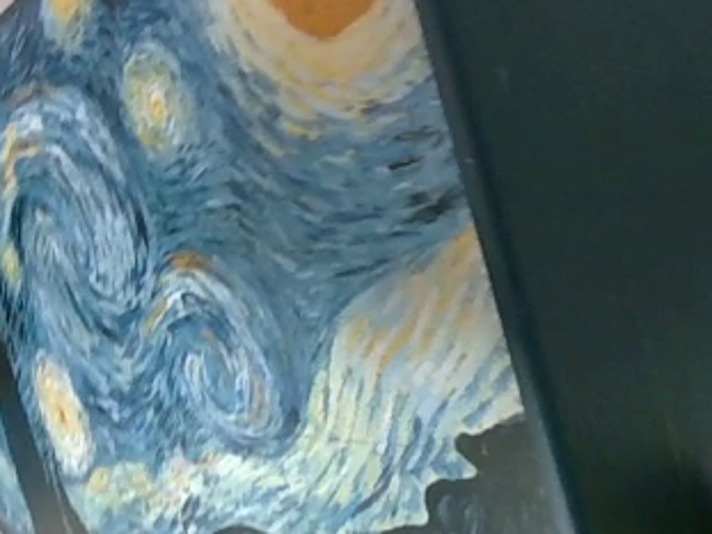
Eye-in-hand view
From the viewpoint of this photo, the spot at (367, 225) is 9 cm away.
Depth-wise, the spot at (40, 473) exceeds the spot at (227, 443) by 6 cm.
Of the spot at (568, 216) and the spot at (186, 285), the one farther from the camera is the spot at (186, 285).
